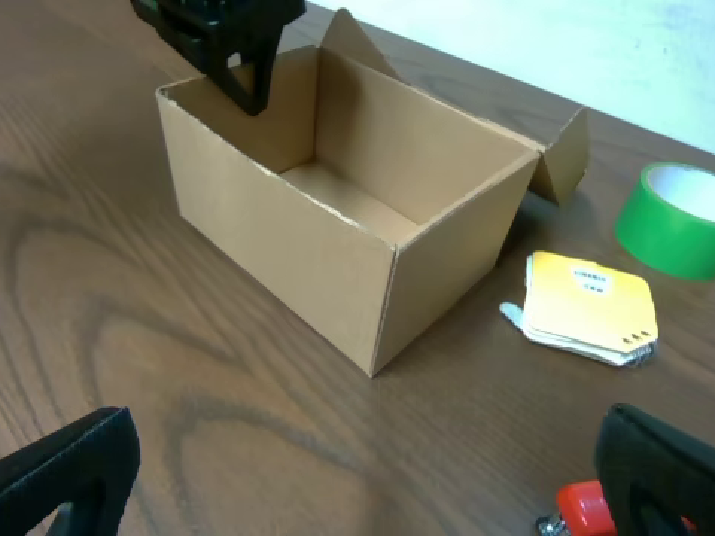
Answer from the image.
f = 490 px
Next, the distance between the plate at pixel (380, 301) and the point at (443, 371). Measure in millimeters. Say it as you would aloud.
not in this picture
